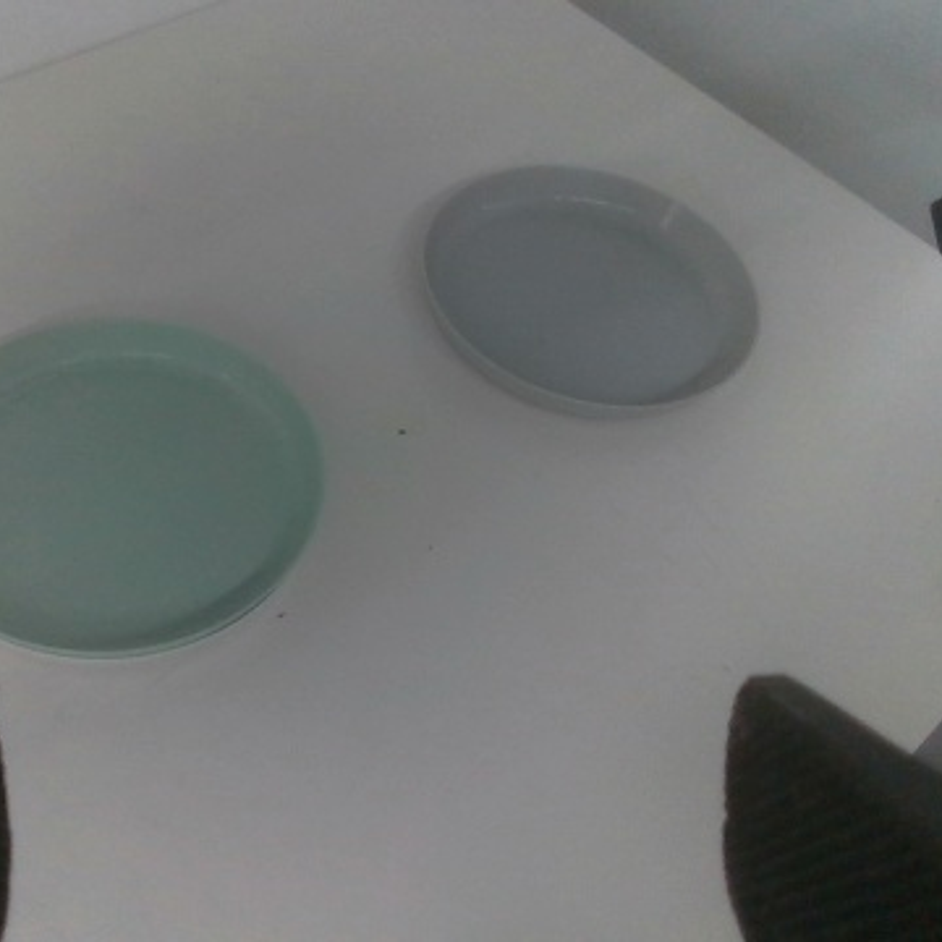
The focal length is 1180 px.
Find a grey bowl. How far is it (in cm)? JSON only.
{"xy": [590, 283], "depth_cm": 65.6}
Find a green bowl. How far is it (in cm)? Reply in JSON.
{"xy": [105, 474], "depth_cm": 54.3}
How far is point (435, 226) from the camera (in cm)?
65.1
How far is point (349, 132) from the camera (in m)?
0.719
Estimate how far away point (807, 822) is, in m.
0.100
